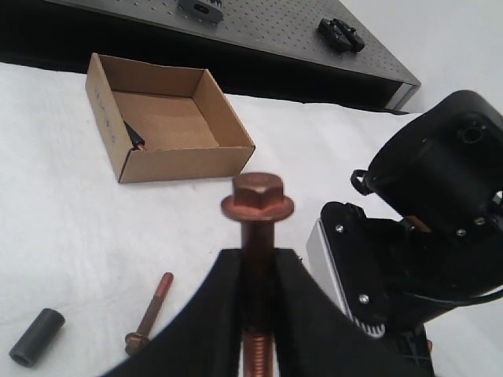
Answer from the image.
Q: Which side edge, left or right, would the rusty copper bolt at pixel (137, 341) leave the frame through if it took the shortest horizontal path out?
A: left
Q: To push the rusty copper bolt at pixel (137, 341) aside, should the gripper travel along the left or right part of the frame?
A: left
